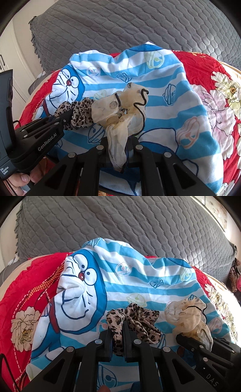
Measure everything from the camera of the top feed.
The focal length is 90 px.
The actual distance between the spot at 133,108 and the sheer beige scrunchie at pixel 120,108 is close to 0.014 meters.
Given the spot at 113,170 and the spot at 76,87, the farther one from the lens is the spot at 76,87.
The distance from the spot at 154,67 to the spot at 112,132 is 0.142 meters.
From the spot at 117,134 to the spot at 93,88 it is 0.180 meters.
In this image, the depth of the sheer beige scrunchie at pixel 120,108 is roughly 0.095 meters.
